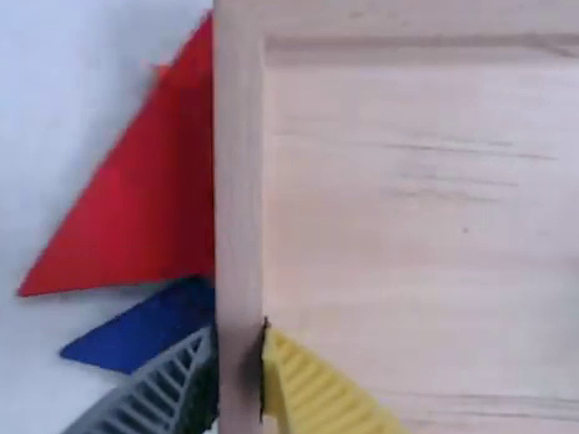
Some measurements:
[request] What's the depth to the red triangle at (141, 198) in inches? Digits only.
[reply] 6.2
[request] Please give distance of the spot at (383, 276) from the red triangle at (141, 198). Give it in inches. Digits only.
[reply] 2.8
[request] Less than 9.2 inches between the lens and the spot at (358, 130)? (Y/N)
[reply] Y.
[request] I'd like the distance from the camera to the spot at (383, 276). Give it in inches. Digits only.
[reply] 5.6
